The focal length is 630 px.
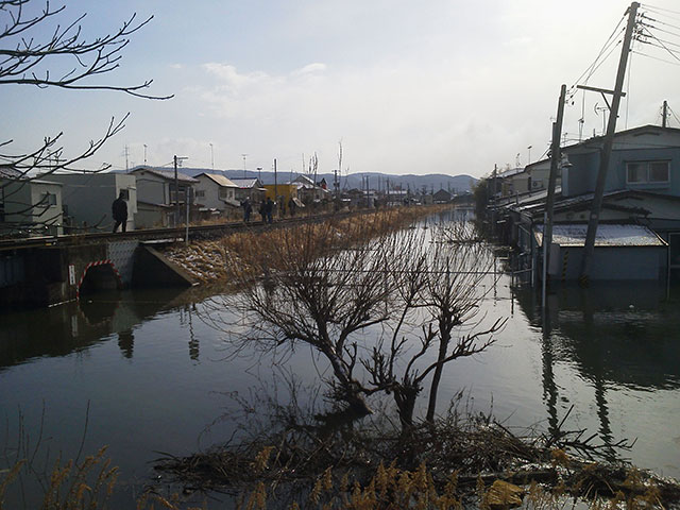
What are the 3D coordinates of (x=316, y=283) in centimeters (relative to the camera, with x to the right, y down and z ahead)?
(-41, 48, 1071)

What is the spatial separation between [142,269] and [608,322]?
2020 cm

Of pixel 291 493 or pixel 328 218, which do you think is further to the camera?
pixel 328 218

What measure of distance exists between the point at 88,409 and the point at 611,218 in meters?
25.7

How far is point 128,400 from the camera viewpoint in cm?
1308

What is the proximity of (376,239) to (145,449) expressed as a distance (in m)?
5.81

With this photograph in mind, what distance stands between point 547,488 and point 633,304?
56.2 ft

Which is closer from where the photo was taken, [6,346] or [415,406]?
[415,406]

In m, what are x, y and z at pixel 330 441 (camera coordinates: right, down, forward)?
(-0.14, 2.87, 9.67)

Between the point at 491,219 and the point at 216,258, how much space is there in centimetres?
2639

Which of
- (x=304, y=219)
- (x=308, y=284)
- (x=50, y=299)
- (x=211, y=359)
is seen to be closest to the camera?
(x=308, y=284)

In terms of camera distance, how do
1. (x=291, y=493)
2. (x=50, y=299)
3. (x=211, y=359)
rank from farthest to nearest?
(x=50, y=299), (x=211, y=359), (x=291, y=493)

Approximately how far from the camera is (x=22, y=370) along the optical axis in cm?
1580

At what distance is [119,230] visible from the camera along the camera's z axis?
129 ft

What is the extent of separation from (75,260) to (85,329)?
218 inches

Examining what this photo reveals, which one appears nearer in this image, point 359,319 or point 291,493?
point 291,493

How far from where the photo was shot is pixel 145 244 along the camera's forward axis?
30062 mm

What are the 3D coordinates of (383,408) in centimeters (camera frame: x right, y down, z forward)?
(81, 290, 1188)

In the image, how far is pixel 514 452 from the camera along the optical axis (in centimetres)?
886

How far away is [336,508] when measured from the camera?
8016 mm

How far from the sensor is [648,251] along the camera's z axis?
27109 millimetres

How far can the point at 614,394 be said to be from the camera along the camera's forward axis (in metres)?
12.9

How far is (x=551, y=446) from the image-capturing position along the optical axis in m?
9.20
